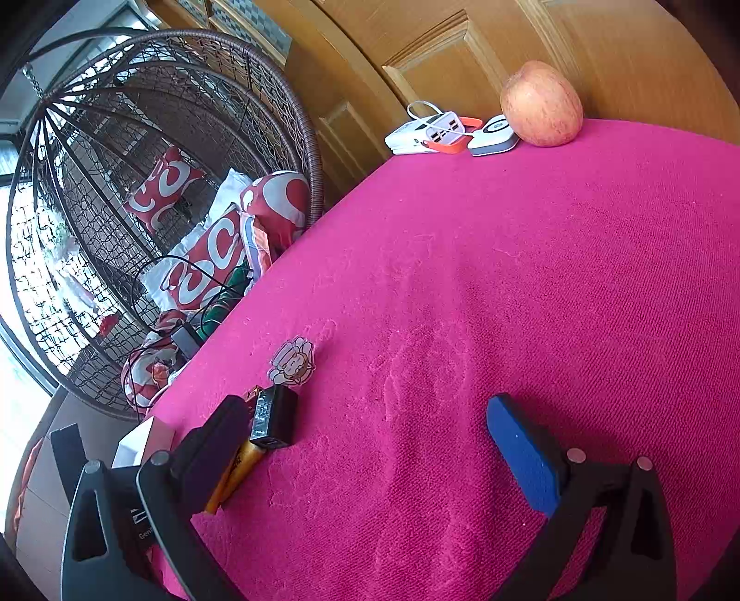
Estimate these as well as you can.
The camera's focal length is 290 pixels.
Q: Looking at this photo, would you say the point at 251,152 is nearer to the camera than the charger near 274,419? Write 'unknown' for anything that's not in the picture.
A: No.
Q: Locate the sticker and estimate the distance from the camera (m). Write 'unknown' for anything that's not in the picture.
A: 292,361, 0.21 m
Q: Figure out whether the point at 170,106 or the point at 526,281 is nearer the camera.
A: The point at 526,281.
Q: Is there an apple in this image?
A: Yes.
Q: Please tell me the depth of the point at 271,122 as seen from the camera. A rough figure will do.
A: 0.61 m.
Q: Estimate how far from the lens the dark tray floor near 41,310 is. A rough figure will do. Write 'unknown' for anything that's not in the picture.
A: unknown
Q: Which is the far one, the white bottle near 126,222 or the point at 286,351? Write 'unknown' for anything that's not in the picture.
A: unknown
